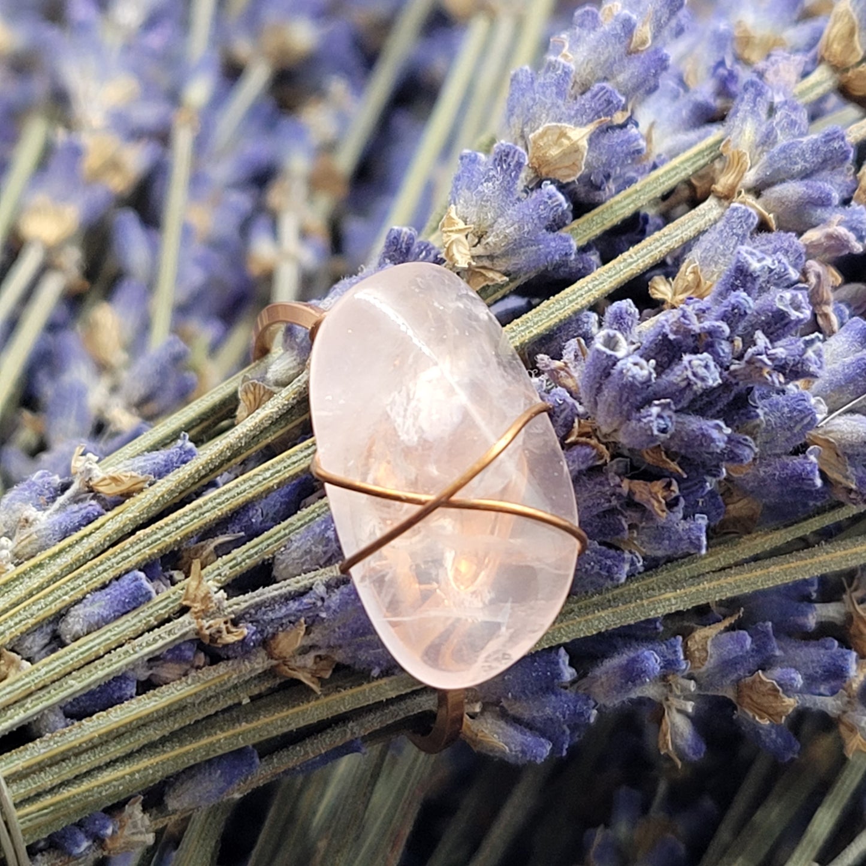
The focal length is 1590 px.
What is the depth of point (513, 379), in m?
0.079
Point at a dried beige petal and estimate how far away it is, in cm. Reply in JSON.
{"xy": [208, 610], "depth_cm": 8.1}
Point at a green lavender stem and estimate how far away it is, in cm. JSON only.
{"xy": [201, 747], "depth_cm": 8.4}
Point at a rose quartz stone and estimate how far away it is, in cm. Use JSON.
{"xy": [421, 439], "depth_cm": 7.7}
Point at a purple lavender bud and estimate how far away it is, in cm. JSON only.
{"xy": [106, 605], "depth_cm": 8.2}
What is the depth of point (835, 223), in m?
0.089
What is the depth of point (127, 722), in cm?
8.2
